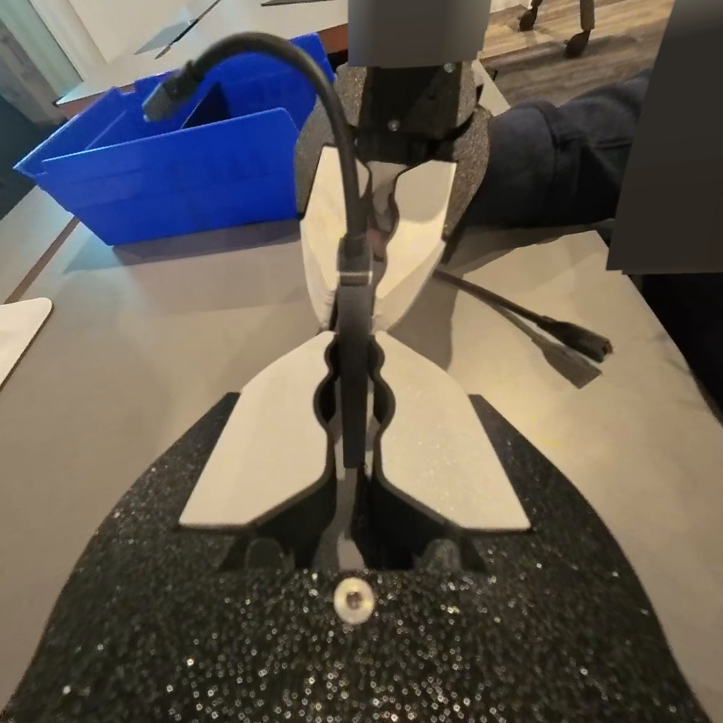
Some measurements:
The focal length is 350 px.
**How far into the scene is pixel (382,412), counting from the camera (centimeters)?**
10.3 cm.

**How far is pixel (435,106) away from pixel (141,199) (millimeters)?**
326 mm.

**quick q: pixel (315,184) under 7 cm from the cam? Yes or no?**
No.

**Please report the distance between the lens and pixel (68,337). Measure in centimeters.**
32.4 cm.

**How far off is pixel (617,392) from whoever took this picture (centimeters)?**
20.2 cm.

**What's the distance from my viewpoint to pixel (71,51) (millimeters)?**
2910 mm.

